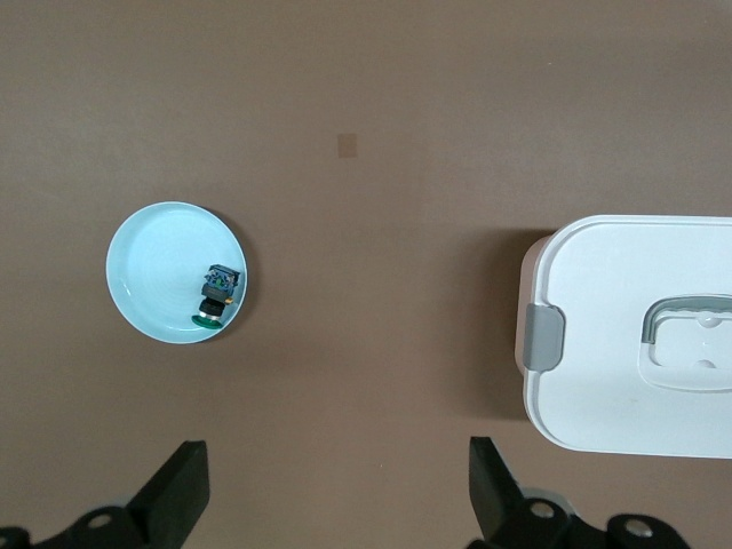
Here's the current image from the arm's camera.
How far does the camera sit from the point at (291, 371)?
0.602 m
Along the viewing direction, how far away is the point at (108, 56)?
0.553 m
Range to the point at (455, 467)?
0.612 m
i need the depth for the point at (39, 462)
0.633 m
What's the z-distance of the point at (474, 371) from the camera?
0.593 m
